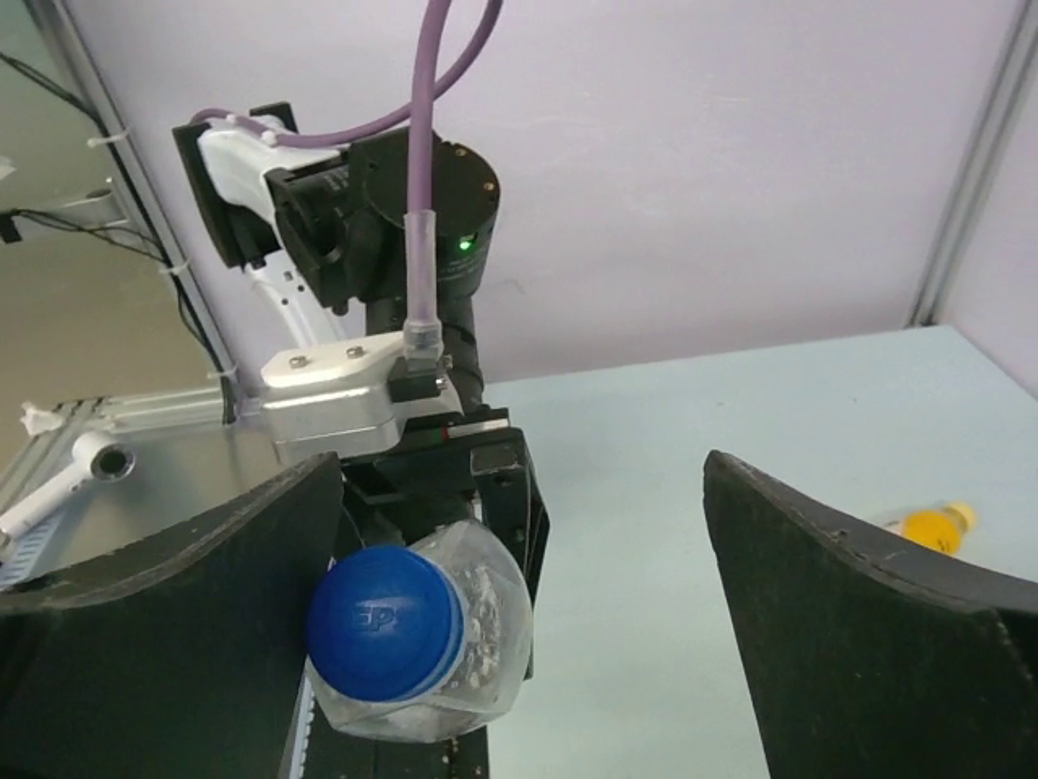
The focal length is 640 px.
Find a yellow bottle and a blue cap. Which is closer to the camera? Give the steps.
Yellow bottle: at (938, 528), depth ≈ 59.3 cm
Blue cap: at (383, 620), depth ≈ 11.7 cm
Comparison: 11.7 < 59.3
Closer: blue cap
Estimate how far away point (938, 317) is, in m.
0.932
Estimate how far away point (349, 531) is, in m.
0.271
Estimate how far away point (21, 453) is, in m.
0.849
